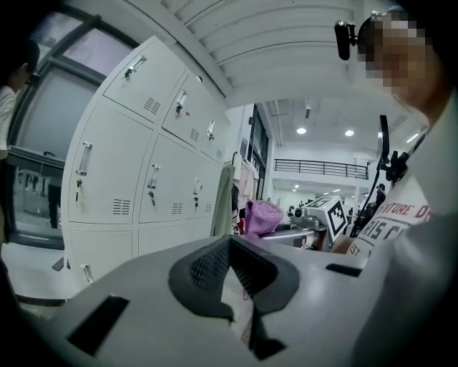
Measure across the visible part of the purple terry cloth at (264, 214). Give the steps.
Real span ≈ 5.2 cm
Edges: (264, 201), (264, 233)
Apparent span = 233 - 201 = 32 px
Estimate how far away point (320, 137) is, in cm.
484.1
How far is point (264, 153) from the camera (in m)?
5.30
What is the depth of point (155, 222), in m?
0.46
